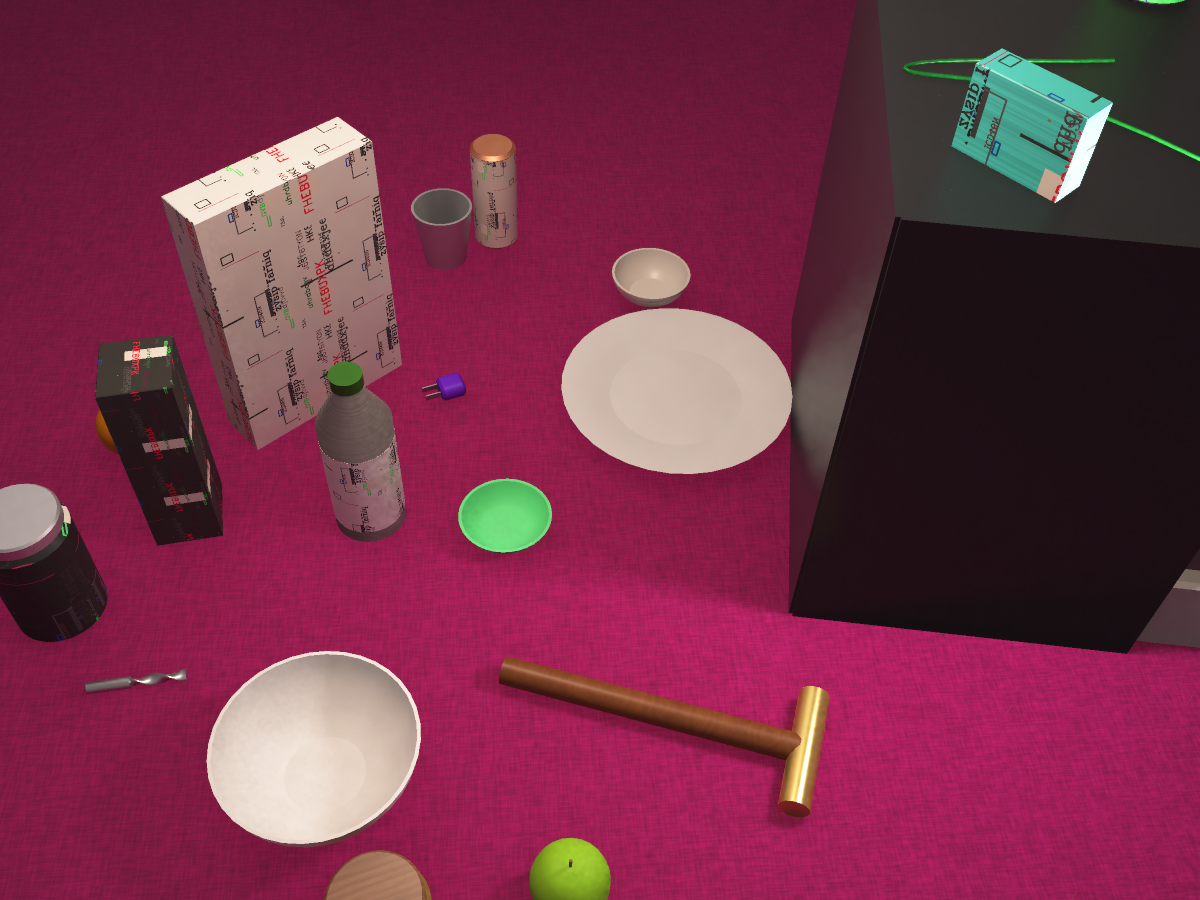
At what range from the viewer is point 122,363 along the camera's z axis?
1.008 meters

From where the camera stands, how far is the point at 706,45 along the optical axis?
1.777 metres

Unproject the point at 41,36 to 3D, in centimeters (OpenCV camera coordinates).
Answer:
(-82.3, -60.9, 173.7)

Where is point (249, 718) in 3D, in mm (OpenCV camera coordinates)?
(-292, 223, 981)

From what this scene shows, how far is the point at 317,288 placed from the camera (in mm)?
1148

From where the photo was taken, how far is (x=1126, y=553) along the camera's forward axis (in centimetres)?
98.2

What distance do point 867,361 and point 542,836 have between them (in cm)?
46.0

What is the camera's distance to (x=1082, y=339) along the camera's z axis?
0.816 m

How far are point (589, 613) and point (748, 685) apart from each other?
0.161m

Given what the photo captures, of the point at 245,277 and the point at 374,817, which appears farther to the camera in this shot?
the point at 245,277

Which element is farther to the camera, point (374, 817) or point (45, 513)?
point (45, 513)

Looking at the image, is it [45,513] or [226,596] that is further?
[226,596]

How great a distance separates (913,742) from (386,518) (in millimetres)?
524

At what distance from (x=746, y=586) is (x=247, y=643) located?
1.526 ft

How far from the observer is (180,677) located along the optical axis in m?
1.035

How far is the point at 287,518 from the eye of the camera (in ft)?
3.815

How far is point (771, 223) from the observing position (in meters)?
1.496
